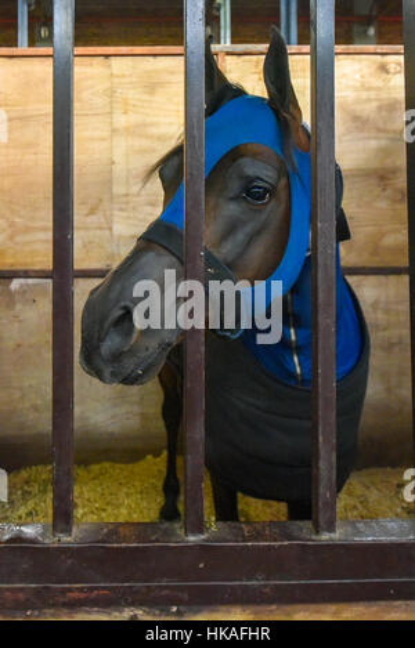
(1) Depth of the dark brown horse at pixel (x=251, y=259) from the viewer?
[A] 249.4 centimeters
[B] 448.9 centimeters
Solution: A
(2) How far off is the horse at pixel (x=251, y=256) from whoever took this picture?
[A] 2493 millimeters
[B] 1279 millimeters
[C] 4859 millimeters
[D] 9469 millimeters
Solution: A
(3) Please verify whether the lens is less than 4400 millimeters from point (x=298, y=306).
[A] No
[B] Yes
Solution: B
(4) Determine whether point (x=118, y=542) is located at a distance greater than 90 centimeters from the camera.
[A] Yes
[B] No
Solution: A
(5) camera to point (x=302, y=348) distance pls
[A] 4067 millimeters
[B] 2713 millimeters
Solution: B
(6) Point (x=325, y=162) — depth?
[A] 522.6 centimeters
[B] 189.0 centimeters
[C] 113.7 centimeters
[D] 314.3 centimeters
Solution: B
